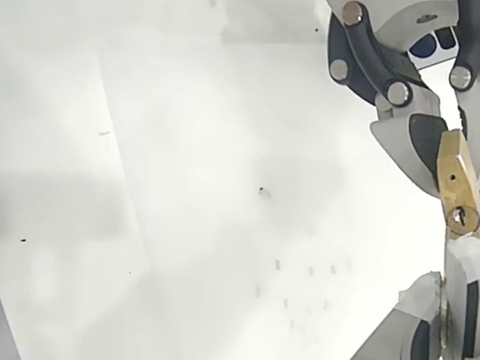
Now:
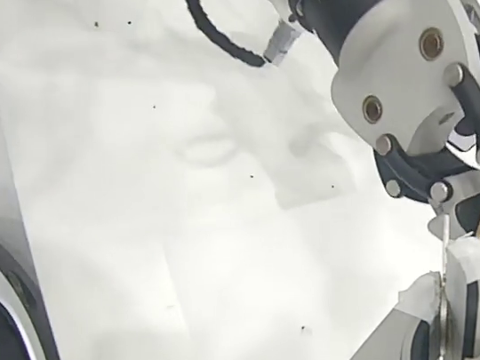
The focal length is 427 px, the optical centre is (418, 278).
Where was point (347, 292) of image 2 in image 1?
[318, 157]
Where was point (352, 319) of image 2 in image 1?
[320, 189]
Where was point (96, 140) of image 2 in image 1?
out of view
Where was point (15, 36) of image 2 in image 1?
out of view
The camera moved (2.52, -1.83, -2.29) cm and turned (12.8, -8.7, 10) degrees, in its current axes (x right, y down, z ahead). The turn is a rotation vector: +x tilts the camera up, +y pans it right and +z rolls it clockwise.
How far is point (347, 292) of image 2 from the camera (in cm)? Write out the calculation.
Same point in image 1: (318, 157)
Lens distortion: small
Corrected for the turn = (318, 157) rotated by (-12.8, 8.7, -10) degrees = (376, 269)
Parallax in x = 376 - 347 = 29 px
Pixels from centre = 376 - 418 = -42 px
Depth = (focal length × move right - pixels from centre × move ahead) / parallax = (427 × 2.52 - (-42) × (-2.29)) / 29 = (1076.04 - 96.18) / 29 = 979.86 / 29 = 33.8 cm
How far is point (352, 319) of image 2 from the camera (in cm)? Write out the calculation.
Same point in image 1: (320, 189)
Lens distortion: small
Corrected for the turn = (320, 189) rotated by (-12.8, 8.7, -10) degrees = (382, 298)
Parallax in x = 382 - 352 = 30 px
Pixels from centre = 382 - 418 = -36 px
Depth = (focal length × move right - pixels from centre × move ahead) / parallax = (427 × 2.52 - (-36) × (-2.29)) / 30 = (1076.04 - 82.44) / 30 = 993.6 / 30 = 33.1 cm
